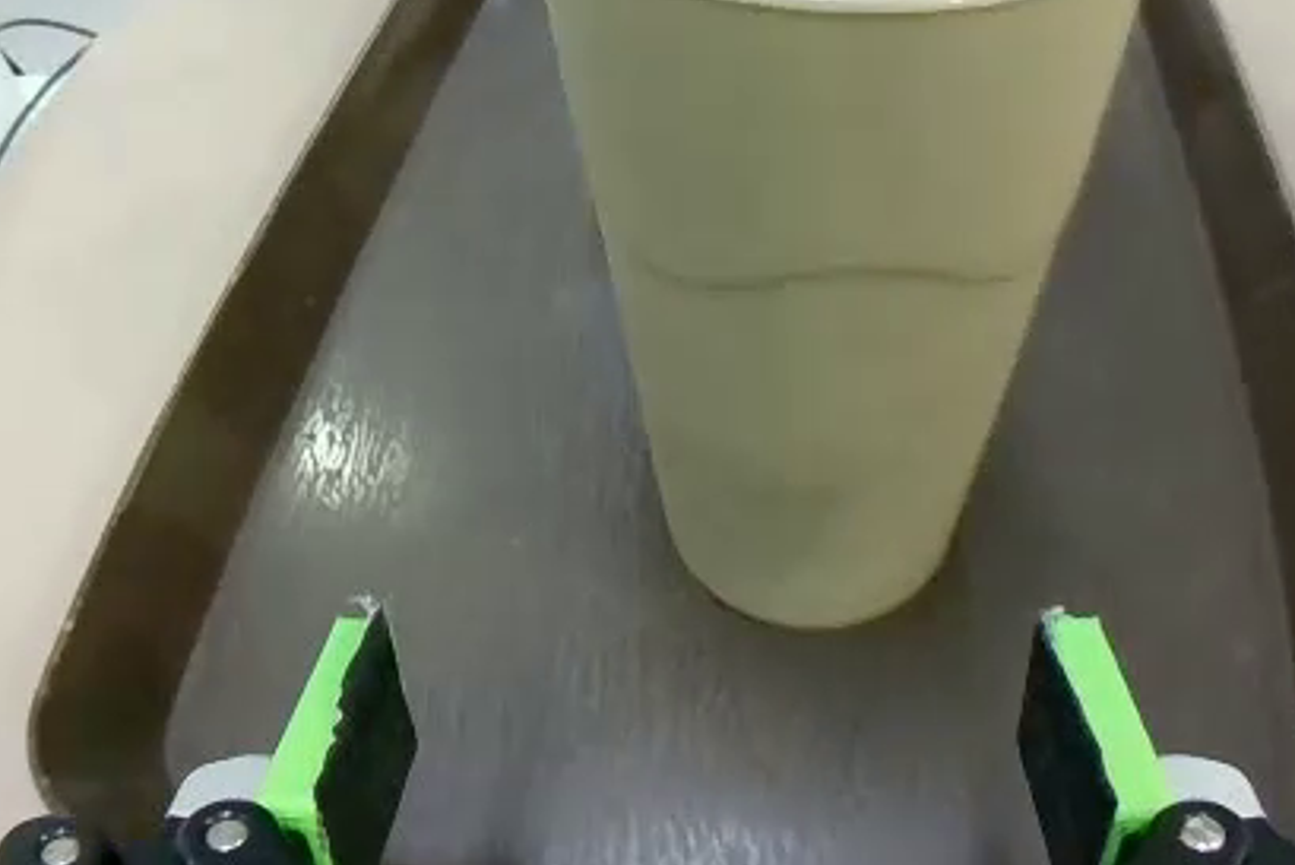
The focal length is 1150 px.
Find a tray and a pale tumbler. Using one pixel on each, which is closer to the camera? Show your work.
Tray: pixel (400, 422), depth ≈ 28.1 cm
Pale tumbler: pixel (786, 26), depth ≈ 11.9 cm
Comparison: 11.9 < 28.1
Answer: pale tumbler
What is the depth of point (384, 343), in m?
0.300
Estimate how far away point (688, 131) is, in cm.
13.6
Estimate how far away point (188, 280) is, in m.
0.329
